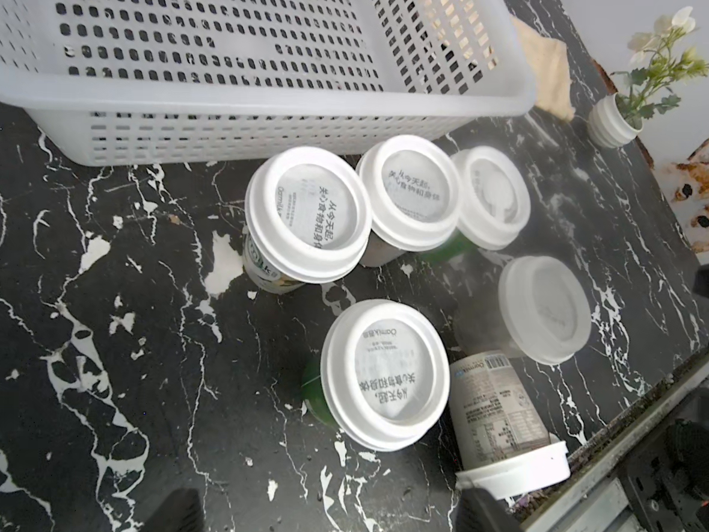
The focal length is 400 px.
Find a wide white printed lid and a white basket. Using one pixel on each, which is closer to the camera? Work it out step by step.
Wide white printed lid: at (307, 203), depth ≈ 22.2 cm
White basket: at (347, 40), depth ≈ 37.7 cm
Depths: 22.2 < 37.7
Answer: wide white printed lid
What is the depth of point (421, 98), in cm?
23.4
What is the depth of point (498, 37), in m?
0.309
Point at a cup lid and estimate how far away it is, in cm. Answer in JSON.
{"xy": [544, 303], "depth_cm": 28.0}
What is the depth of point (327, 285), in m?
0.291
